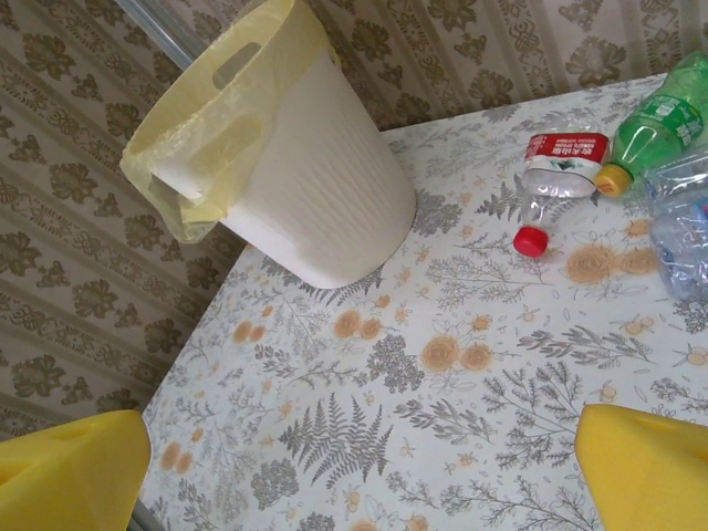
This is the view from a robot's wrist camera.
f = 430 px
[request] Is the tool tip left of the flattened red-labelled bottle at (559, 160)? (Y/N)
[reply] Y.
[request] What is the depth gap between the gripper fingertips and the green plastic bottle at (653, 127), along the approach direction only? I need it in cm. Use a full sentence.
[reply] The remaining forward travel before the fingers are even with the green plastic bottle at (653, 127) is 34.1 cm.
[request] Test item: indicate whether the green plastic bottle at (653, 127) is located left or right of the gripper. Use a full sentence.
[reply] To grasp the green plastic bottle at (653, 127), the jaws have to slide right.
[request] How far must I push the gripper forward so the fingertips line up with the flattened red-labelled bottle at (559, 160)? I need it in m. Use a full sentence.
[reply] In the pointing direction, the distance still to close between the jaws and the flattened red-labelled bottle at (559, 160) is 0.389 m.
